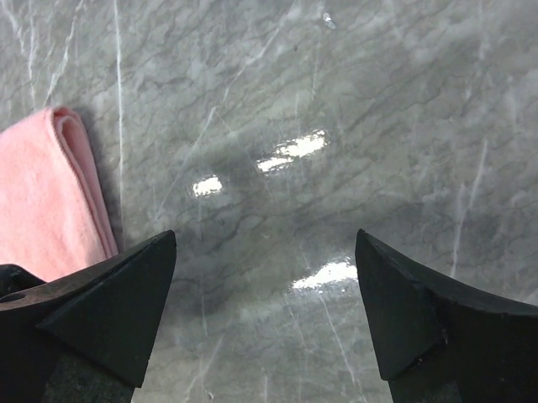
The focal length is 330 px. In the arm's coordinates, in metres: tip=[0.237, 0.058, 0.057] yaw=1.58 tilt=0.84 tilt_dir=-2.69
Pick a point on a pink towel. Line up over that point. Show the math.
Pink towel: at (55, 224)
Where the gripper would land: (304, 221)
Error right in the picture ≈ -0.200 m
Error up in the picture ≈ -0.016 m
Picture right, in the arm's axes = (cos(yaw), sin(yaw)) = (cos(1.58), sin(1.58)) = (-0.009, 1.000)
Picture up, in the arm's axes = (-sin(yaw), cos(yaw)) = (-1.000, -0.009)
Move = error right × picture right + error up × picture up = -0.200 × (-0.009, 1.000) + (-0.016) × (-1.000, -0.009) = (0.018, -0.200) m
Goal = tip + move = (0.237, 0.058) + (0.018, -0.200) = (0.255, -0.142) m
Length of the move = √(0.018² + (-0.200)²) = 0.201 m
Lined up to begin with (within 0.02 m)? 0.201 ≥ 0.02, so no
